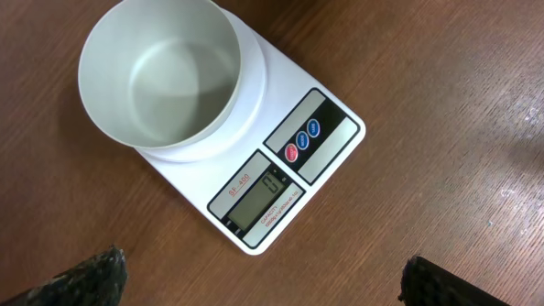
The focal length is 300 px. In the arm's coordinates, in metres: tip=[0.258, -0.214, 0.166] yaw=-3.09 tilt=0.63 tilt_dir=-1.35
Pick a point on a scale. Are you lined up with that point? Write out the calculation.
Scale: at (248, 174)
Where the gripper would land if it went straight down: (291, 236)
Gap right in the image ~ -0.035 m
Gap up in the image ~ 0.053 m
Image right, in the arm's axes = (cos(yaw), sin(yaw)) = (cos(-3.09), sin(-3.09)) = (-0.999, -0.052)
Image up, in the arm's axes = (-sin(yaw), cos(yaw)) = (0.052, -0.999)
Move = gap right * image right + gap up * image up = -0.035 * (-0.999, -0.052) + 0.053 * (0.052, -0.999) = (0.038, -0.051) m
Target = tip + move = (0.258, -0.214) + (0.038, -0.051) = (0.296, -0.265) m
Length of the move = sqrt(0.038**2 + (-0.051)**2) = 0.064 m
Lined up (within 0.02 m)? 0.064 >= 0.02, so no
